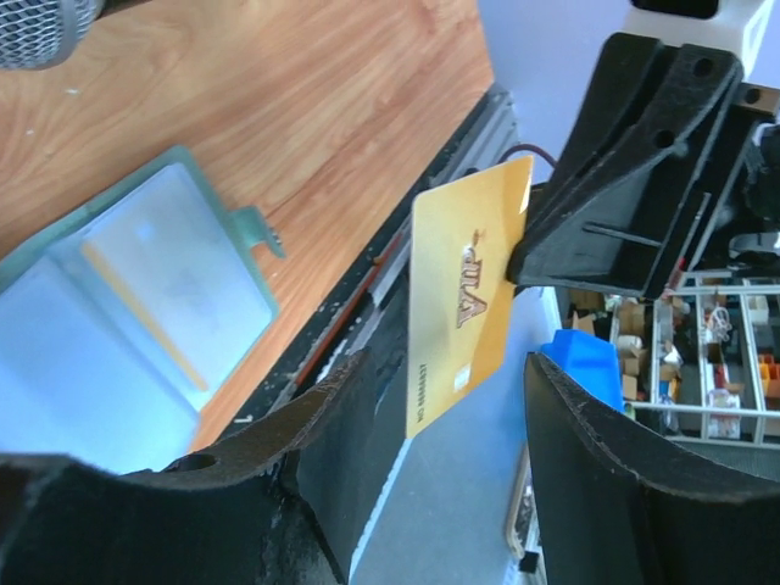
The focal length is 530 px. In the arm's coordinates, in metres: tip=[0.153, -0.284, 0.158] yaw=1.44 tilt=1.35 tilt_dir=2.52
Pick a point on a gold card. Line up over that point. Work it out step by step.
Gold card: at (468, 213)
Going straight down, the gripper lands at: (409, 359)
Error right in the picture ≈ -0.003 m
Error up in the picture ≈ 0.041 m
Picture right, in the arm's axes = (cos(yaw), sin(yaw)) = (cos(1.44), sin(1.44)) = (0.130, 0.991)
Picture up, in the arm's axes = (-sin(yaw), cos(yaw)) = (-0.991, 0.130)
Move = error right * picture right + error up * picture up = -0.003 * (0.130, 0.991) + 0.041 * (-0.991, 0.130) = (-0.041, 0.002) m
Goal = tip + move = (0.153, -0.284) + (-0.041, 0.002) = (0.112, -0.282) m
Distance to move = sqrt((-0.041)^2 + 0.002^2) = 0.041 m
Lined up before the move (within 0.02 m)? 0.041 >= 0.02, so no
